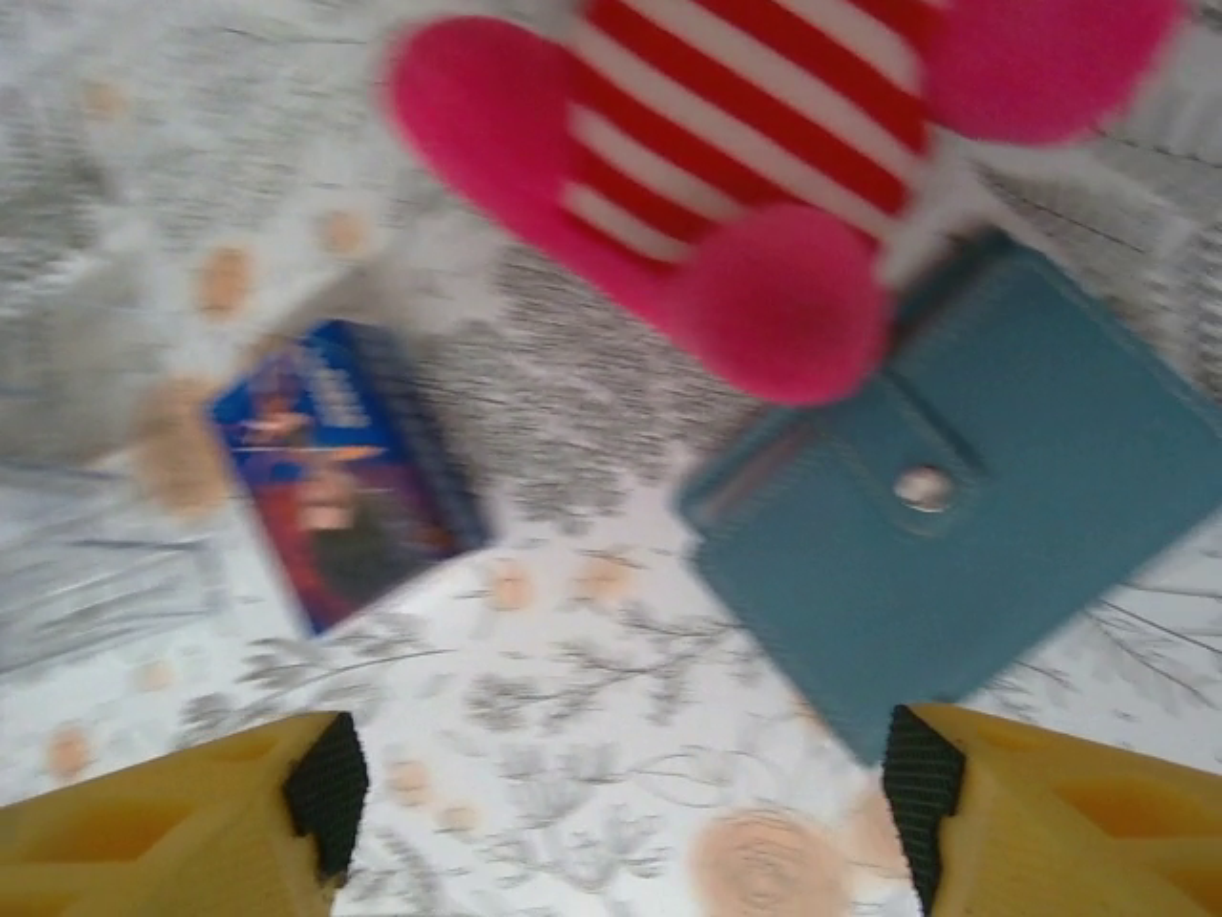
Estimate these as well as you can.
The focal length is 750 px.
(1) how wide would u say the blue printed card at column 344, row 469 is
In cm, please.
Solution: 5.4 centimetres.
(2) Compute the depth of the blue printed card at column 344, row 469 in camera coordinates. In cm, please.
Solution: 19.4 centimetres.
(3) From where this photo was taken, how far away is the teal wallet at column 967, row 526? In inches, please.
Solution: 6.4 inches.
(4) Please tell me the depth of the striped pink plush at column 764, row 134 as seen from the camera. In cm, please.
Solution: 13.5 centimetres.
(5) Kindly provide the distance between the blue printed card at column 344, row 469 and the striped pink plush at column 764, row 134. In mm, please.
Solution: 130 millimetres.
